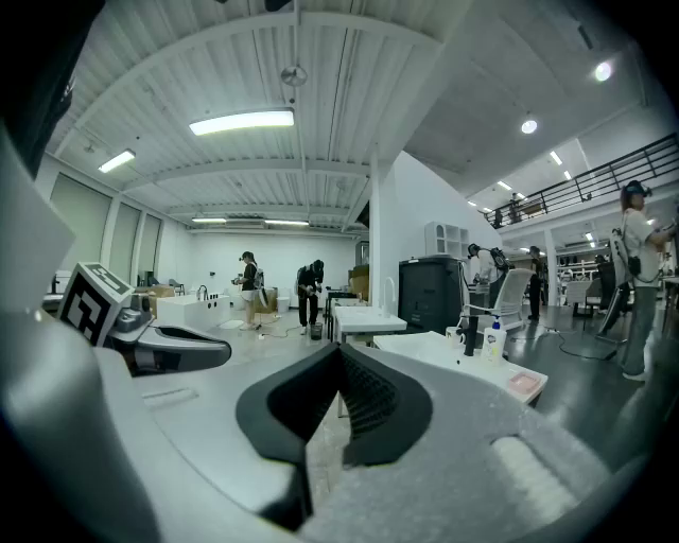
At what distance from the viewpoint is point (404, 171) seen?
9.135ft

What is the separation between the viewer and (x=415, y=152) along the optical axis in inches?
186.81

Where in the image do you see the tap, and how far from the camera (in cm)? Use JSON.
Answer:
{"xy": [469, 337], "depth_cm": 54.1}

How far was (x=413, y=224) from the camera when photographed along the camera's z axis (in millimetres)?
2722

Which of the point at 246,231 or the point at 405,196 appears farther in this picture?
the point at 246,231

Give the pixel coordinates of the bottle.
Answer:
(492, 340)

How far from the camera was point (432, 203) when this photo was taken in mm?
2858

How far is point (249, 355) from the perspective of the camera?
6.003 feet

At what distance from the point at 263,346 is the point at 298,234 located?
312.4 centimetres

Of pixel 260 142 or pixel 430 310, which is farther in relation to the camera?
pixel 260 142

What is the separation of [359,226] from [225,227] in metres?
4.010

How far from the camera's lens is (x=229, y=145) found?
64.78 inches

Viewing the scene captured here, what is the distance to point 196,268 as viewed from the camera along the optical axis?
13.411ft

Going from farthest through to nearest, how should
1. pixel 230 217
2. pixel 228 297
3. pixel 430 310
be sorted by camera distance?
pixel 230 217
pixel 228 297
pixel 430 310

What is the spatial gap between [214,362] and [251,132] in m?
2.441

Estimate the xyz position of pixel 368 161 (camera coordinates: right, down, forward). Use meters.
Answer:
(0.433, -1.590, 2.153)

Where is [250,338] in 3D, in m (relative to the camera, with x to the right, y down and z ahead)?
(-1.493, 1.206, 2.370)

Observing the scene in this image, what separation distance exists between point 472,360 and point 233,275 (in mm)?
5334

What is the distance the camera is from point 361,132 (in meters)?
1.592
